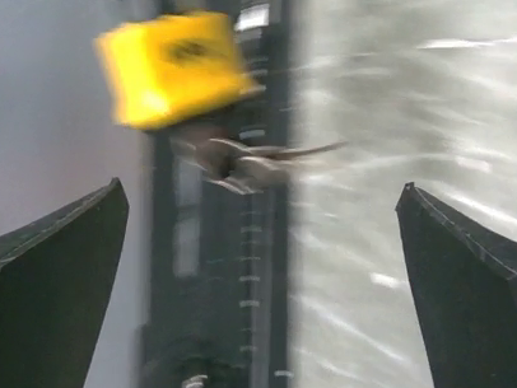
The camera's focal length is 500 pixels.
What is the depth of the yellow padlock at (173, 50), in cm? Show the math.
Physical span ≈ 3.8 cm
Opposite edges: (164, 15), (190, 116)
Span in the image = sqrt((190 - 164)^2 + (116 - 15)^2) = 104 px
Depth = focal length * physical span / span in the image = 500 * 3.8 / 104 = 18.3 cm
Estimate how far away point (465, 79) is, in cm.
35.3
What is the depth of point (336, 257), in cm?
38.8
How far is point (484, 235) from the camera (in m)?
0.103
